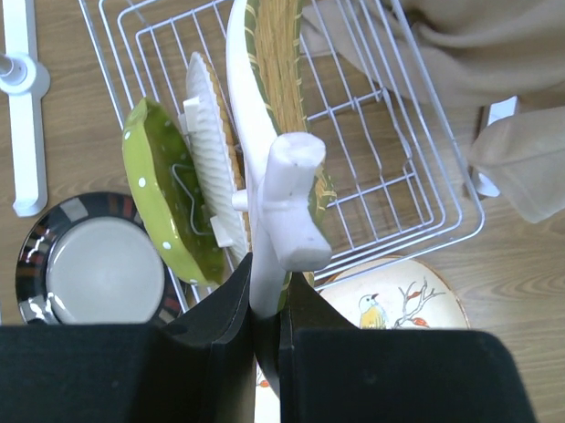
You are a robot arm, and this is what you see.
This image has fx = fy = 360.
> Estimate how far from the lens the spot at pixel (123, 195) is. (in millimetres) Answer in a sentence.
The camera sees the spot at pixel (123, 195) at a depth of 452 millimetres.
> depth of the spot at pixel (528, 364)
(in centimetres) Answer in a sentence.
The spot at pixel (528, 364) sits 43.7 centimetres from the camera.
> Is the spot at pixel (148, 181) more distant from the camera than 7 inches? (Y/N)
Y.
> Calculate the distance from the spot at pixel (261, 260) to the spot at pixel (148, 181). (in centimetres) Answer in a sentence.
Taking depth into account, the spot at pixel (261, 260) and the spot at pixel (148, 181) are 20.9 centimetres apart.
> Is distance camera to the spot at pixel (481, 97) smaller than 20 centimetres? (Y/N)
N.
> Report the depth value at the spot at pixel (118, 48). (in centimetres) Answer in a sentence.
From the lens, the spot at pixel (118, 48) is about 49.0 centimetres away.
